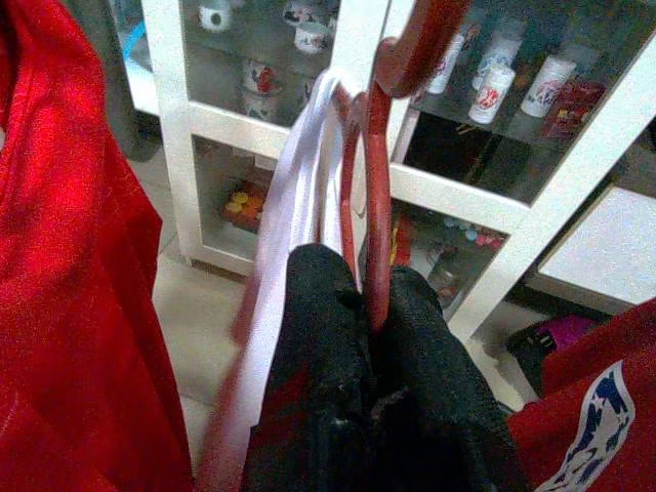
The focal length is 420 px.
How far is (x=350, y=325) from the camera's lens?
6.7 cm

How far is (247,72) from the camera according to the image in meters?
0.74

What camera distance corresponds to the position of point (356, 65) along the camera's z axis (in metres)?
0.62

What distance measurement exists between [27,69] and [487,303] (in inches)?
35.99

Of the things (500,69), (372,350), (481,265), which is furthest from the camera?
(481,265)

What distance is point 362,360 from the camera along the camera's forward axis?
0.06 metres

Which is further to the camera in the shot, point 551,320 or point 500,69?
point 551,320

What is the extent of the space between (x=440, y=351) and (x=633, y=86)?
66.1 cm

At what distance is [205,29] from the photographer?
0.69 meters

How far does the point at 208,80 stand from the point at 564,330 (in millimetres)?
994

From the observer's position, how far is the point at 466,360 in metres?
0.07

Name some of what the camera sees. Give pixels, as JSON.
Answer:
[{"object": "red hanger", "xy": [376, 204]}]

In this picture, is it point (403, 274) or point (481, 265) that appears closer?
point (403, 274)

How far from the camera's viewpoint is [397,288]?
0.263 feet

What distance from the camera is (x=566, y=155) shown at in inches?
25.26

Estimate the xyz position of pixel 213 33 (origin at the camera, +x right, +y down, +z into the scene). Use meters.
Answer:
(-0.193, -0.357, 0.701)

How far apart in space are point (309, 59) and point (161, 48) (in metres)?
0.24

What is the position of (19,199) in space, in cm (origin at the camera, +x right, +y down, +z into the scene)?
(-12.2, -1.7, 16.3)
